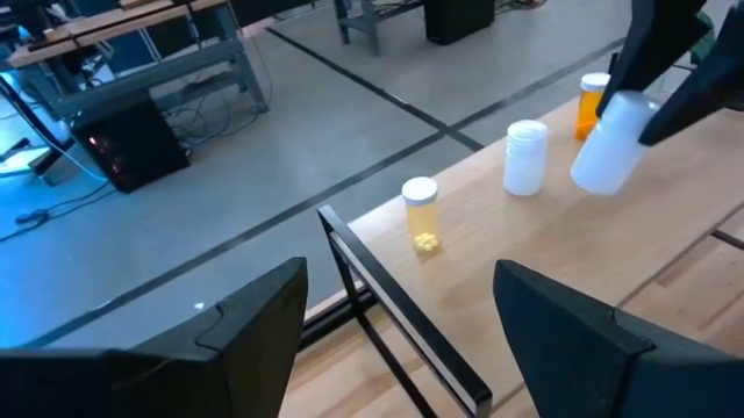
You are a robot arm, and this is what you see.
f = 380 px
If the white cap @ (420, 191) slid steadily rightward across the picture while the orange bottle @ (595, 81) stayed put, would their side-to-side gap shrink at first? Yes.
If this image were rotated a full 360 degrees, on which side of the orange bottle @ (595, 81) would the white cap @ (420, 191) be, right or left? Left.
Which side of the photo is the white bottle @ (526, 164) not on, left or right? Left.
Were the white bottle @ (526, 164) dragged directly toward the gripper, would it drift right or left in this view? Left.
